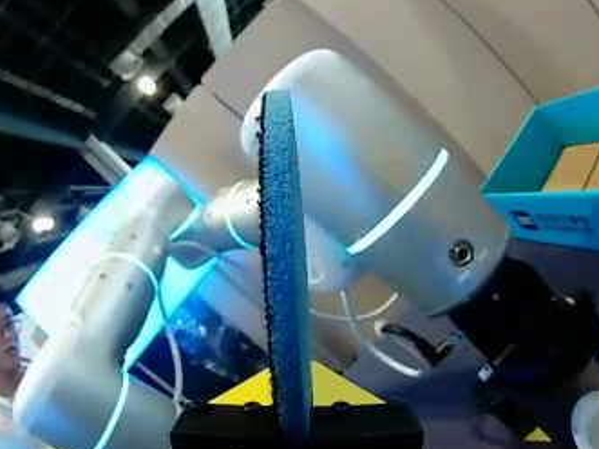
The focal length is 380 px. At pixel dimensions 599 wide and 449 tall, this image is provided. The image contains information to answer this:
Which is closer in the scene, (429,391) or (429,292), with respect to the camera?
(429,292)

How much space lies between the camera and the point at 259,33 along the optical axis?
1.78 metres

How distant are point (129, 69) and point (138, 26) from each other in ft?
2.56

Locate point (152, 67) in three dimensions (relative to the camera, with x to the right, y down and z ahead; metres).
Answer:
(-2.493, -2.666, 5.775)

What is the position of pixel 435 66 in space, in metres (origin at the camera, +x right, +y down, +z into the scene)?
(0.734, -0.856, 1.846)

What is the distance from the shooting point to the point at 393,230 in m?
0.22

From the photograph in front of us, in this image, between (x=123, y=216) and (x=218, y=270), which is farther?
(x=218, y=270)

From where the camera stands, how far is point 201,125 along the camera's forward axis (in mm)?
1944

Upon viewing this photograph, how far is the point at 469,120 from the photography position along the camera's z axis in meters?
1.87

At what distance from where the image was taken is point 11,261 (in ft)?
17.13

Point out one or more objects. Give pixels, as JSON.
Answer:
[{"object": "insole", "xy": [285, 306]}]

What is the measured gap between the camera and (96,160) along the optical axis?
5.86m

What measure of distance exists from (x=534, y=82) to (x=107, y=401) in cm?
265.5

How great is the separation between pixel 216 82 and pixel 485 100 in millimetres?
1505

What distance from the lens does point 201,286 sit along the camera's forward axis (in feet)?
6.97

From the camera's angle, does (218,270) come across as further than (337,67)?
Yes

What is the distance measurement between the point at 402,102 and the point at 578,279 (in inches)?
58.38

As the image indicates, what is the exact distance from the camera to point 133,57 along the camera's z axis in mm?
5337
